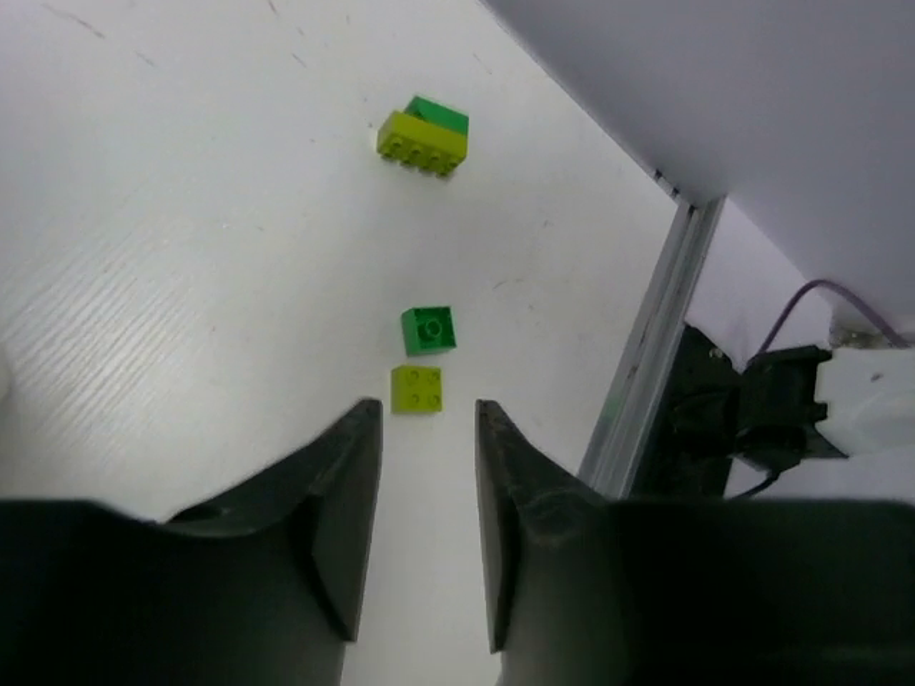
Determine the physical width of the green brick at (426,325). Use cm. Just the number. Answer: 3.6
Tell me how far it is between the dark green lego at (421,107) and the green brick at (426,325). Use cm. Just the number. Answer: 16.8
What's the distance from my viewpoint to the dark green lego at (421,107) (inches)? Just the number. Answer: 16.8
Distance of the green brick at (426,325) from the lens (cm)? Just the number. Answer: 40.4
